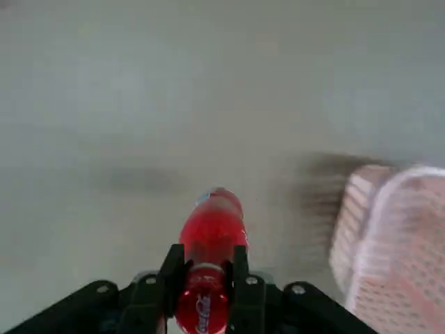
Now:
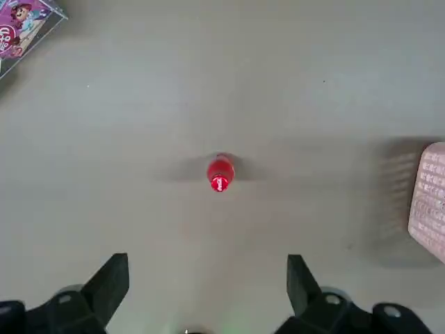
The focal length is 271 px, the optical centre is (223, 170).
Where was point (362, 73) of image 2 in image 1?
[290, 75]
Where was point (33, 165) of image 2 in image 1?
out of view
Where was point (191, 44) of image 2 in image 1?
[107, 27]
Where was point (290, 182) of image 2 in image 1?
[202, 188]
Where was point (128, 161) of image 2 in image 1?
[39, 143]
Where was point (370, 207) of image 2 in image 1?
[291, 228]
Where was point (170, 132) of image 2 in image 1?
[81, 118]
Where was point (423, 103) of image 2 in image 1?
[359, 117]
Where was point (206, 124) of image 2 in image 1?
[117, 114]
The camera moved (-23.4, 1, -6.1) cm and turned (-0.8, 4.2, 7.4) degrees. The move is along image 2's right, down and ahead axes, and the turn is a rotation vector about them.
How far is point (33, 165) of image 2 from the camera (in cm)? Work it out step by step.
Same point in image 1: out of view, so can't triangulate
Estimated depth: about 61.7 cm
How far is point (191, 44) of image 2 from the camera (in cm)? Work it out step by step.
Same point in image 1: (107, 27)
Lens distortion: small
Without the rotation = (107, 27) rotated by (0.8, -4.2, -7.4) degrees = (63, 35)
Shift in x = 63 - 191 = -128 px
Pixels from centre = 63 - 223 = -160 px
Depth = (focal length * move right - pixels from centre * move ahead) / shift = (271 * (-23.4) - (-160) * (-6.1)) / (-128) = (-6341.4 - 976) / (-128) = -7317.4 / (-128) = 57.2 cm
